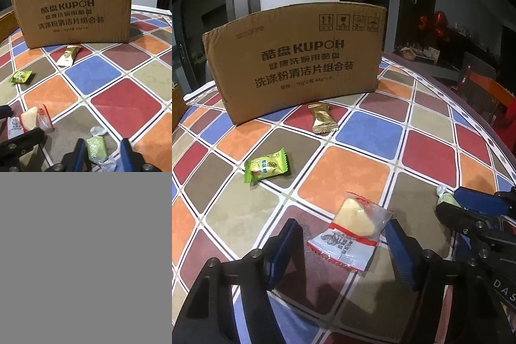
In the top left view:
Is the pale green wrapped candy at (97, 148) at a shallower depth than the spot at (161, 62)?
yes
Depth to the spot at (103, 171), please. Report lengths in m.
About 0.105 metres from the camera.
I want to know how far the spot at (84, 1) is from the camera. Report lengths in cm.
Around 19.8 centimetres.
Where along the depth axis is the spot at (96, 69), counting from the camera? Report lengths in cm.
Somewhere near 20.5 centimetres.
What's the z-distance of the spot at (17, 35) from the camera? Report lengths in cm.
Close to 42.6 centimetres.
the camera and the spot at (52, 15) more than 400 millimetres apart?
no
